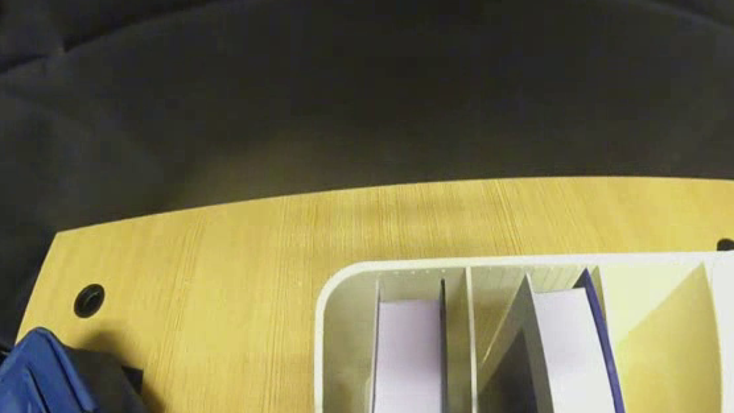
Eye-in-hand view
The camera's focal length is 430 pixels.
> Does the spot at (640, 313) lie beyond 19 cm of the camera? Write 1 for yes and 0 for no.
1
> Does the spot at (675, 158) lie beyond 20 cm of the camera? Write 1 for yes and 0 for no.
1
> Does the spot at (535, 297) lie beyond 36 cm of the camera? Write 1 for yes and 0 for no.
0
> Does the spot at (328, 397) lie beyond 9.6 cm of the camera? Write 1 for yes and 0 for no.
1
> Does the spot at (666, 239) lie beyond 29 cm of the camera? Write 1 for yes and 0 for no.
1
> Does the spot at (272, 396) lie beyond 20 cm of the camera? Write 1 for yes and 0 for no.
1
